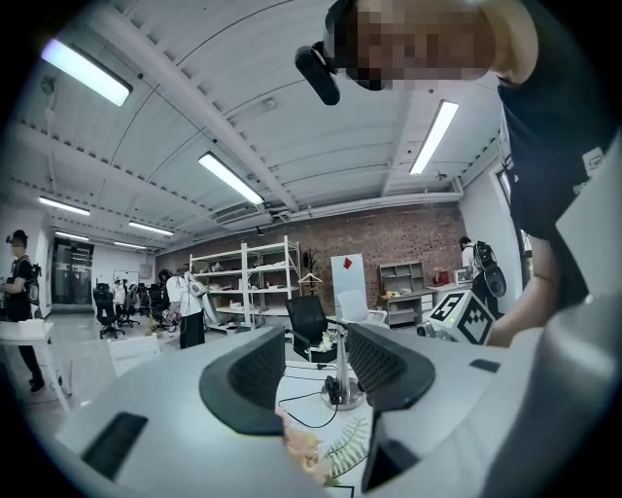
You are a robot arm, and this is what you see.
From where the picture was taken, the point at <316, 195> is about 293 centimeters away.
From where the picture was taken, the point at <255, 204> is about 254 centimeters away.
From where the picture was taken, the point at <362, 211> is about 299 centimeters away.
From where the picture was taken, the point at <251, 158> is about 162 centimeters away.
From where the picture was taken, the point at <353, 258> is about 232 centimeters away.
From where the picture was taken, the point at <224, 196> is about 257 centimeters away.
